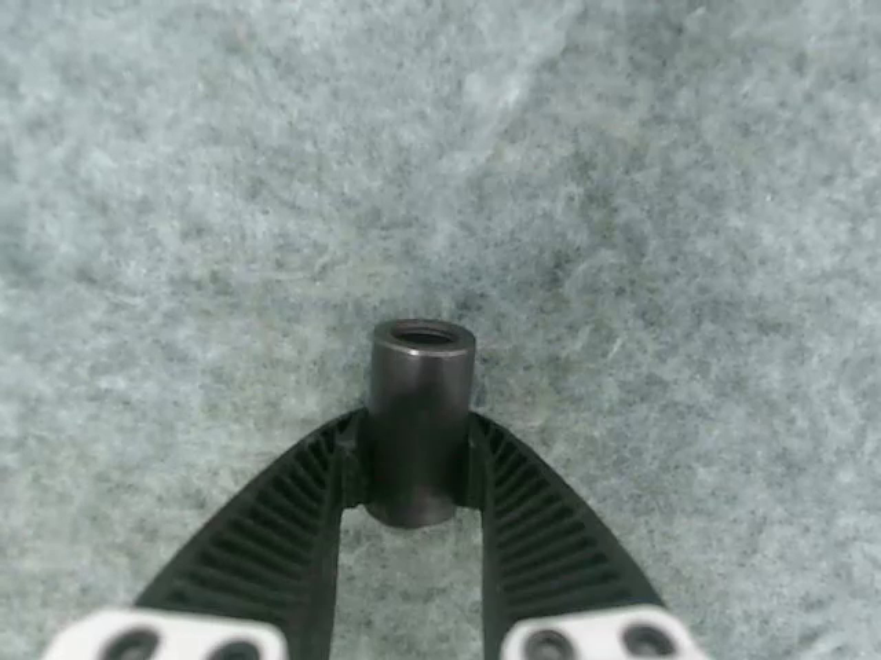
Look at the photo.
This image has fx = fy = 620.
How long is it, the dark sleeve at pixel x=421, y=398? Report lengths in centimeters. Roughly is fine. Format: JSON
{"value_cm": 4}
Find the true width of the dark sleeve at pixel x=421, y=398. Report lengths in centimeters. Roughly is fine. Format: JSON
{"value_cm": 2}
